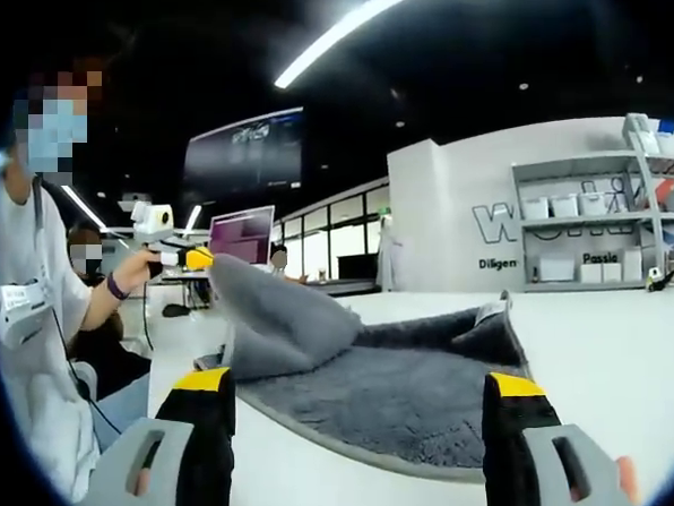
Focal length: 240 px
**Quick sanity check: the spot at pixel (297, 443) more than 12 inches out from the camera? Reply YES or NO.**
NO.

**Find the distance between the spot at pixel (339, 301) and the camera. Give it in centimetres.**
101.5 centimetres.

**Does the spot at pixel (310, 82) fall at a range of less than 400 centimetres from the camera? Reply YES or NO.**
YES.

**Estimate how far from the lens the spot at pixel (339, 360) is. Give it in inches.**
11.1 inches.

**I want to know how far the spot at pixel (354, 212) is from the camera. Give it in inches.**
183.6 inches.

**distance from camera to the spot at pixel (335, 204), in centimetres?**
507.8 centimetres.

